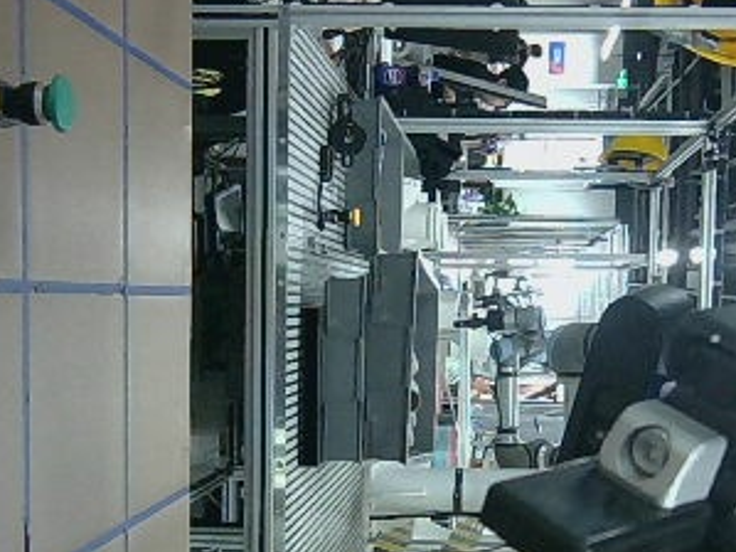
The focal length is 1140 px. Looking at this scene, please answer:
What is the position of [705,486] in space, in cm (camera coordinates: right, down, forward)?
(6.4, 4.0, 21.1)

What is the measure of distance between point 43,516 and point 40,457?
0.165 feet

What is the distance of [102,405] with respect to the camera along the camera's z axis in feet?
3.566

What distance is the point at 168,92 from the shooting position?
1.245 metres

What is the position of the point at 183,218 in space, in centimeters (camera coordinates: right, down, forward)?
(-20.5, -6.3, 129.6)

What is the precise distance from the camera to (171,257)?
1263 millimetres

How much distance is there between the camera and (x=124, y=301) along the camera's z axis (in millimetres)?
1131

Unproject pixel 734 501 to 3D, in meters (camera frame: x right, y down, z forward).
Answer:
(0.074, 0.045, 0.222)

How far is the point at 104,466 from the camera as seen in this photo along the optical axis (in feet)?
3.556

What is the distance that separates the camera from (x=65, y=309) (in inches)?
39.64

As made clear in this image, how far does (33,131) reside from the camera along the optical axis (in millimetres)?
928

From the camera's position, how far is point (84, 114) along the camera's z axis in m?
1.038

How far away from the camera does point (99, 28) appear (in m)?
1.062
